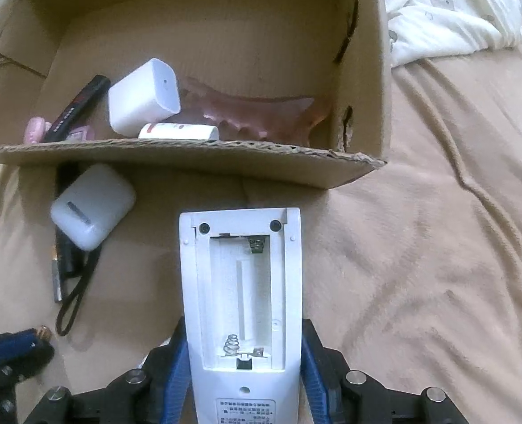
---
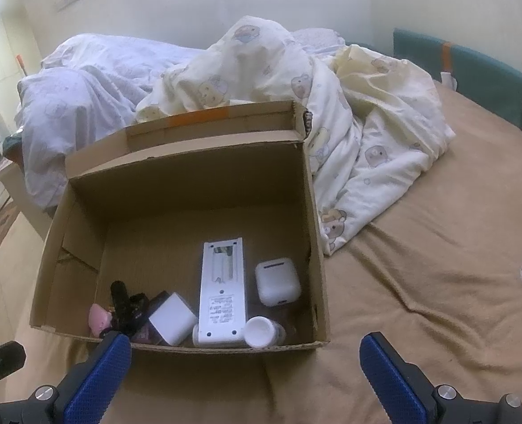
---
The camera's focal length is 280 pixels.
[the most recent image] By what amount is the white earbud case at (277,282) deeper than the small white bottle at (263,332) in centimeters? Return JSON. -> {"answer_cm": 5.3}
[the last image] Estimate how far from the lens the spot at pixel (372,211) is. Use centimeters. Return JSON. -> {"answer_cm": 34.1}
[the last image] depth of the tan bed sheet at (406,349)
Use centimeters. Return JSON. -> {"answer_cm": 21.6}
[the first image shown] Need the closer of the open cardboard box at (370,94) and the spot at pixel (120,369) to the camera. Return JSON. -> {"answer": "open cardboard box at (370,94)"}
